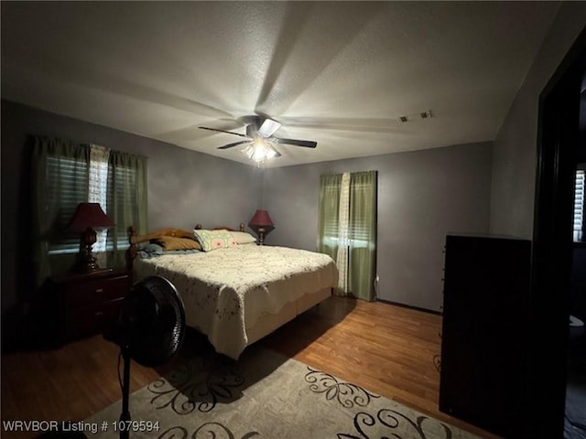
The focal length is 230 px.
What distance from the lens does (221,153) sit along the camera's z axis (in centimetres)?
388

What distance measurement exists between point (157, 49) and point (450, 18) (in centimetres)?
164

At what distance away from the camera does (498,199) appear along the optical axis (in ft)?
7.99

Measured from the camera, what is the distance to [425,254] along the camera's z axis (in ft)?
10.8

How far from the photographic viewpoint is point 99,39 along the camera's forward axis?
53.7 inches

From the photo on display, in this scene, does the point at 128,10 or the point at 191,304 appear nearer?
the point at 128,10

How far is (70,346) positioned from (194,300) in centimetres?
139

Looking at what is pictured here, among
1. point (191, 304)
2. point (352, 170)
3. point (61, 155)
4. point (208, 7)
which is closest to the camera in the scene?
point (208, 7)

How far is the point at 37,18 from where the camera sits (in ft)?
4.00

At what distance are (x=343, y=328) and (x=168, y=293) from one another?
2273 mm

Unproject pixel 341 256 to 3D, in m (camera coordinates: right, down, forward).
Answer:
(0.82, 0.62, 3.90)

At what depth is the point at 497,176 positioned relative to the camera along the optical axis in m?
2.54

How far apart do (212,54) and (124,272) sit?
249 cm

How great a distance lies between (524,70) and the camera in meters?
1.54

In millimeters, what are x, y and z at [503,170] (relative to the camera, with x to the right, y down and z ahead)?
(2057, -480, 2273)

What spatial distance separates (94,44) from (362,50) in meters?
1.61

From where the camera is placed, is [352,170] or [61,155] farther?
[352,170]

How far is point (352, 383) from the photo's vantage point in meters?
1.84

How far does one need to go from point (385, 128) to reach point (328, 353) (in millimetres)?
2445

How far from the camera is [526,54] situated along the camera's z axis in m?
1.38

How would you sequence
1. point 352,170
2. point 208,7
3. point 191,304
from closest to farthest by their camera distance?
point 208,7 → point 191,304 → point 352,170

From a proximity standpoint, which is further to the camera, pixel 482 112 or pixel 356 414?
pixel 482 112

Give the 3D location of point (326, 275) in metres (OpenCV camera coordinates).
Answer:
(0.43, 0.73, 3.02)
